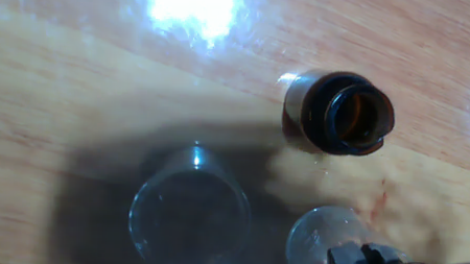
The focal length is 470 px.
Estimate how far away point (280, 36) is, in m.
0.362
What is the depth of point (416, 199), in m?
0.408
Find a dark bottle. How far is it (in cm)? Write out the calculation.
Position in the image: (338, 111)
Endpoints: (337, 154), (341, 72)
Size in the image = √((341 − 337)² + (154 − 72)²) = 82 px
Real size ≈ 5.3 cm
Distance from the camera = focal length × real size ÷ size in the image = 470 × 5.3 ÷ 82 = 30.4 cm
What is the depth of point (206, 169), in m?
0.371
